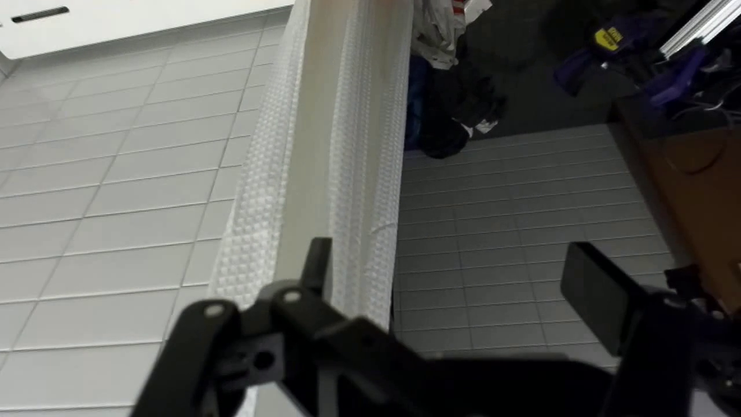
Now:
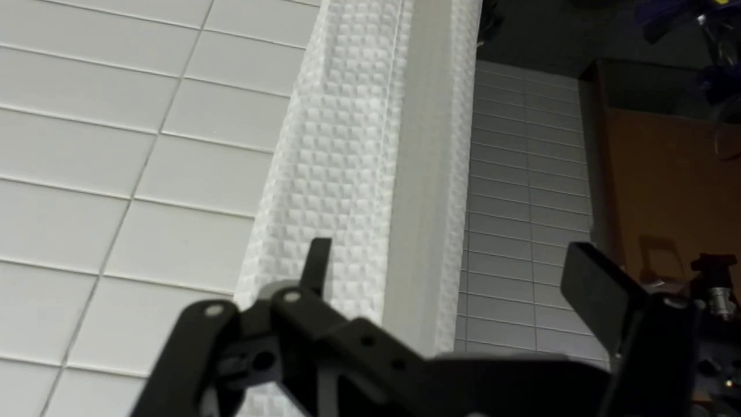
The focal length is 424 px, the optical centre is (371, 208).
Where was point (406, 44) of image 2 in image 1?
[285, 188]
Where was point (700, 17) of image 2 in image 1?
[603, 64]
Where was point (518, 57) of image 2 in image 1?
[536, 123]
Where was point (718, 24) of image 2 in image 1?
[622, 65]
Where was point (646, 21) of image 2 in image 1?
[562, 82]
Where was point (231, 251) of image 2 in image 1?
hidden
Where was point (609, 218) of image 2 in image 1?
[687, 249]
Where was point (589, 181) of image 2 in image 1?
[652, 217]
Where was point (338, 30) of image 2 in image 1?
[245, 192]
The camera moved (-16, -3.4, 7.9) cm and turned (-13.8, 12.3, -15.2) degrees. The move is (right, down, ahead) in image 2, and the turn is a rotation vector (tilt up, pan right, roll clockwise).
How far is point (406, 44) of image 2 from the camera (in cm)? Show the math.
Match in image 1: (285, 188)
Lens distortion: small
Corrected for the turn = (285, 188) rotated by (13.8, -12.3, 15.2) degrees = (202, 40)
Disparity in x = 202 - 406 = -204 px
Pixels from centre = 202 - 371 = -169 px
Depth = (focal length × move right - pixels from centre × move ahead) / disparity = (424 × (-16) - (-169) × 7.9) / (-204) = (-6784 - (-1335.1)) / (-204) = -5448.9 / (-204) = 26.7 cm
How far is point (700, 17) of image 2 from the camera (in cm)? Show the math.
Match in image 1: (603, 64)
Lens distortion: small
Corrected for the turn = (603, 64) rotated by (13.8, -12.3, 15.2) degrees = (554, 18)
Disparity in x = 554 - 700 = -146 px
Pixels from centre = 554 - 371 = 183 px
Depth = (focal length × move right - pixels from centre × move ahead) / disparity = (424 × (-16) - 183 × 7.9) / (-146) = (-6784 - 1445.7) / (-146) = -8229.7 / (-146) = 56.4 cm
